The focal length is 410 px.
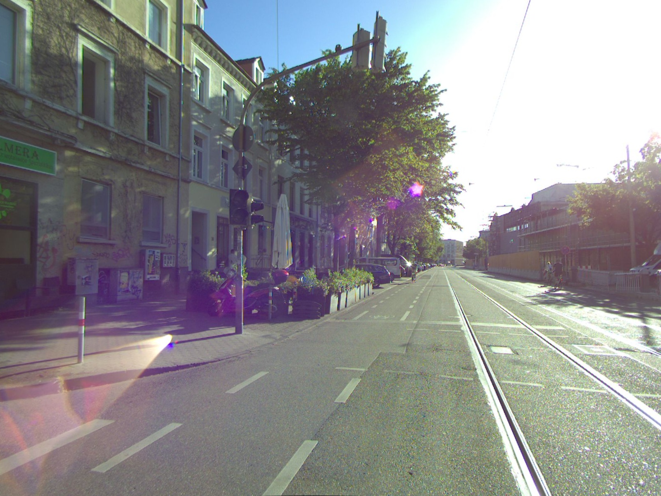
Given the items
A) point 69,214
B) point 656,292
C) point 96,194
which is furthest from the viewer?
point 656,292

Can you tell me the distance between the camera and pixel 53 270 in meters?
10.4

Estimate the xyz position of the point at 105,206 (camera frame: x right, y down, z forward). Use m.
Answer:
(-7.00, -1.23, 12.37)

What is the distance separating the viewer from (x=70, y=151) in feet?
36.2

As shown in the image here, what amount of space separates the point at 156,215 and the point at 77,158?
3.77 metres

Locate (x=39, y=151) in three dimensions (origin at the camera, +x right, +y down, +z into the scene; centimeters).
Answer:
(-726, -231, 984)

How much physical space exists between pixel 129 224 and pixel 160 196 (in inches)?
78.1

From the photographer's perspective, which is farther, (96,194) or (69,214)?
(96,194)

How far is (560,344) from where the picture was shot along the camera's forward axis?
7880 millimetres

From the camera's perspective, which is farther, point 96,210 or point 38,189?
point 96,210

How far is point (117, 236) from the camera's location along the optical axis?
12.7m

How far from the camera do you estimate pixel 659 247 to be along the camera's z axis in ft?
90.2

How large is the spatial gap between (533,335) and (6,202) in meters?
12.3

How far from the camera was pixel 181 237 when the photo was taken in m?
15.9

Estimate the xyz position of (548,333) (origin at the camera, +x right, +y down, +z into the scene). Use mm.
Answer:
(4679, 1775, 8950)

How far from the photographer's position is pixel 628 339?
28.4 ft

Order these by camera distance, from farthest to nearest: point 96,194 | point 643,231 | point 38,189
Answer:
point 643,231 → point 96,194 → point 38,189

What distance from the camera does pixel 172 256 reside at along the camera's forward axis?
49.7 ft

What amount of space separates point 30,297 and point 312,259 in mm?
24343

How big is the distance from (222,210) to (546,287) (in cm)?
1971

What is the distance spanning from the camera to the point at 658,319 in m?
11.7

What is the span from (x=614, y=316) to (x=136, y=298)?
1450cm

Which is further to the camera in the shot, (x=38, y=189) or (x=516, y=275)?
(x=516, y=275)
